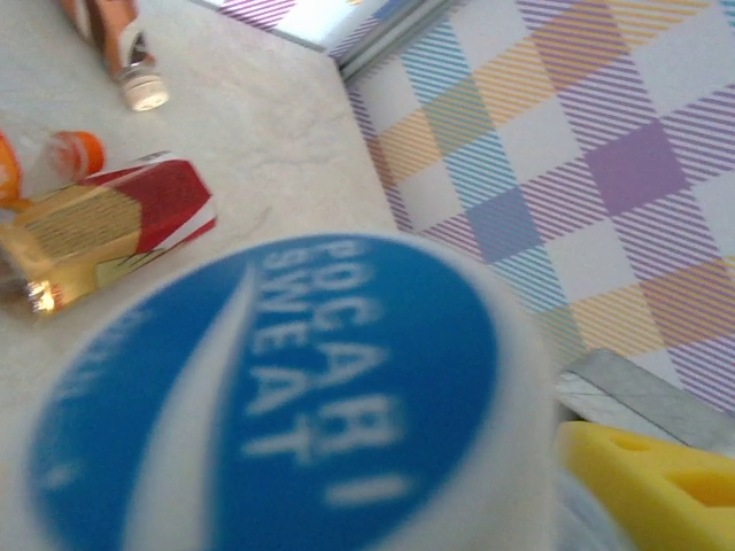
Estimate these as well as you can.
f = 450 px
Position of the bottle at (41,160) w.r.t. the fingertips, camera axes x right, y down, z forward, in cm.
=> (-19.1, -10.5, 17.4)
